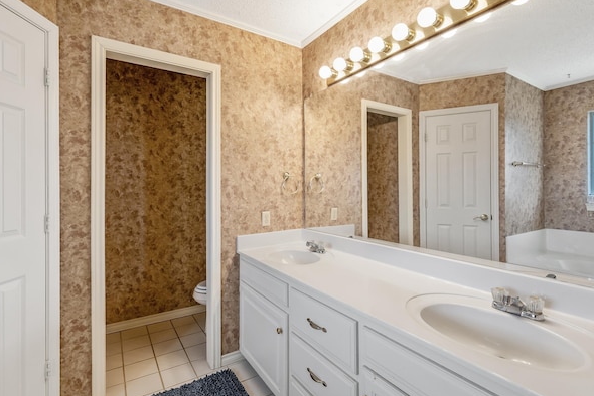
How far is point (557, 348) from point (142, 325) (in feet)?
9.70

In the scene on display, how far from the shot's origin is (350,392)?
110 centimetres

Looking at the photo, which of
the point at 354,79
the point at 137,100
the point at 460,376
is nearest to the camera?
the point at 460,376

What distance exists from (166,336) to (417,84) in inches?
106

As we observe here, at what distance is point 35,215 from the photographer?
1.43m

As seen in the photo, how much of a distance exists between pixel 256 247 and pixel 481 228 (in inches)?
56.3

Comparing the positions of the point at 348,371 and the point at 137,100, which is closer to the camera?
the point at 348,371

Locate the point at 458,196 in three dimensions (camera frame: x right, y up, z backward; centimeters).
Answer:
(78, 1, -139)

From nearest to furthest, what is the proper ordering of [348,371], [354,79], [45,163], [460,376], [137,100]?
1. [460,376]
2. [348,371]
3. [45,163]
4. [354,79]
5. [137,100]

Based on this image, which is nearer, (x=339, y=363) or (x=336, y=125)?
(x=339, y=363)

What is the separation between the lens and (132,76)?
259 centimetres

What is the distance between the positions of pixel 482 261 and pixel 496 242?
11 centimetres

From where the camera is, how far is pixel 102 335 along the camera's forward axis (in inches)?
66.5

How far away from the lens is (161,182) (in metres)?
2.78

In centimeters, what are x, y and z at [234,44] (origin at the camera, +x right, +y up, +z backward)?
(-45, 111, -206)

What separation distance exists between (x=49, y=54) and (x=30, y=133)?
43 cm

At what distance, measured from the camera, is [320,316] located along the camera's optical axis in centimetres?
126

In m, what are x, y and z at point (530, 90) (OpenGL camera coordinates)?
(0.96, 0.44, -1.18)

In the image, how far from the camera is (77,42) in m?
1.58

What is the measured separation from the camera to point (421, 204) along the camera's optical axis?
5.06ft

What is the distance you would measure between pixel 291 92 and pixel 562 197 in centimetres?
183

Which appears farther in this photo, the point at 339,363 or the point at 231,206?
the point at 231,206

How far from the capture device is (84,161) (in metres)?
1.62
